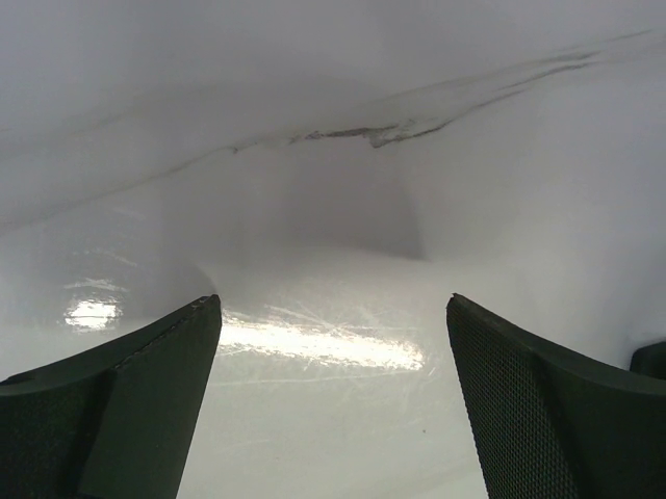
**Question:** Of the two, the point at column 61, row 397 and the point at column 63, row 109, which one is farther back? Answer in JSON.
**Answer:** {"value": "point at column 63, row 109"}

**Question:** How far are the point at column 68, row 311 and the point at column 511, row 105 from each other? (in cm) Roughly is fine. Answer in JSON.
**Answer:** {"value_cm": 18}

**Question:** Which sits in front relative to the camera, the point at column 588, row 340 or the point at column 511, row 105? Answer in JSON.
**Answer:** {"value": "point at column 511, row 105"}

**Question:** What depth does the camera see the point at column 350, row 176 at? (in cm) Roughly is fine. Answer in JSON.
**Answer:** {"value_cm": 15}

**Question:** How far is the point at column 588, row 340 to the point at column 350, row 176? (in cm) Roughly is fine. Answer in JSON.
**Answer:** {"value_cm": 16}

